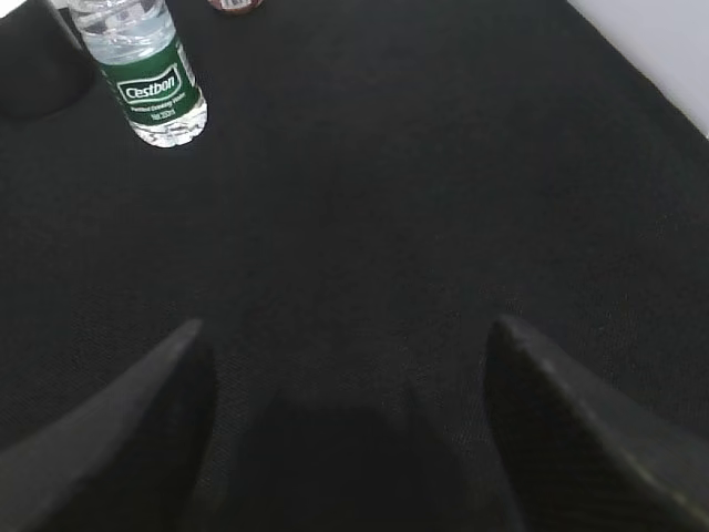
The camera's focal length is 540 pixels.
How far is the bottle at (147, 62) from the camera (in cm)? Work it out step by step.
Real size ≈ 5.4 cm
Opposite edges: (106, 80), (183, 47)
Size in pixels = √((183 − 106)² + (80 − 47)²) = 84 px
Distance = focal length × real size / size in pixels = 540 × 5.4 / 84 = 34.7 cm
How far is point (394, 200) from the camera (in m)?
0.361
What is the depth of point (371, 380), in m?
0.294
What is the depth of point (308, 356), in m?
0.305
